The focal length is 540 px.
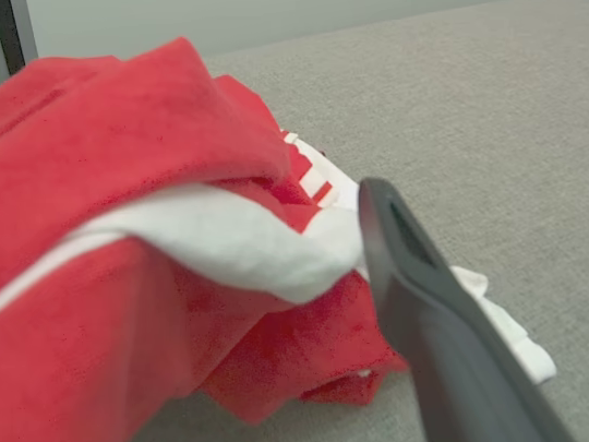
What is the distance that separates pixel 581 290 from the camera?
28.3 centimetres

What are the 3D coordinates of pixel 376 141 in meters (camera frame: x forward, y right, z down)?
(0.363, 0.055, -0.055)

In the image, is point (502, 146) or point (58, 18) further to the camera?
point (58, 18)

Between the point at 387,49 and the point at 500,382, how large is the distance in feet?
1.479

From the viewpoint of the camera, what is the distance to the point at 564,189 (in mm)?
337

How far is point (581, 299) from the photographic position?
0.917ft

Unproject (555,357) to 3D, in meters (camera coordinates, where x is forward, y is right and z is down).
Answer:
(0.256, 0.118, 0.061)

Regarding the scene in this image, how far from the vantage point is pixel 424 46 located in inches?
19.29

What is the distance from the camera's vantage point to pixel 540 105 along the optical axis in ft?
1.341

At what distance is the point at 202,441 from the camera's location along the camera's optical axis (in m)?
0.218

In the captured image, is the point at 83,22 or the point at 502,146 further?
the point at 83,22

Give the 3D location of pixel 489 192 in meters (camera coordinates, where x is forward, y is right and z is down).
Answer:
(0.330, 0.117, -0.018)

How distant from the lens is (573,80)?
44.2 centimetres

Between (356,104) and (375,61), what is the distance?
0.084 m

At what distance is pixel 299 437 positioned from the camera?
0.726ft

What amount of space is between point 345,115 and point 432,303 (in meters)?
0.318

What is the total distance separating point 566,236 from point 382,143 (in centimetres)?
12.3

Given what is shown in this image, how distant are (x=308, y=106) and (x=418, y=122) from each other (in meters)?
0.080

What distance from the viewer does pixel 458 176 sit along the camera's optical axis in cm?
33.9

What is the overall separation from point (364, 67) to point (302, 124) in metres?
0.115
